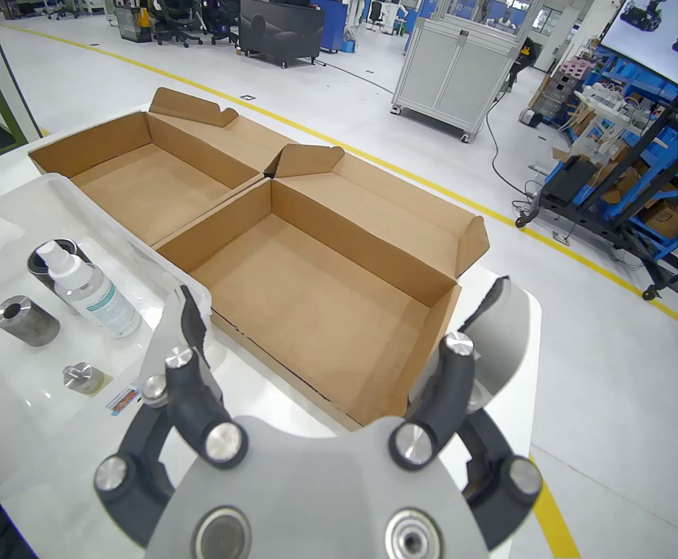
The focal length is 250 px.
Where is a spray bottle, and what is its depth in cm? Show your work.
Position in the image: (83, 284)
Opposite edges: (72, 306), (101, 271)
Size in the image = sqrt((101 - 72)**2 + (306 - 271)**2) = 45 px
Physical size ~ 4.1 cm
Distance from the camera = focal length * physical size / size in the image = 250 * 4.1 / 45 = 22.8 cm
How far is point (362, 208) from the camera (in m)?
0.44
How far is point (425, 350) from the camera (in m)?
0.29
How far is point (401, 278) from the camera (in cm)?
38.2
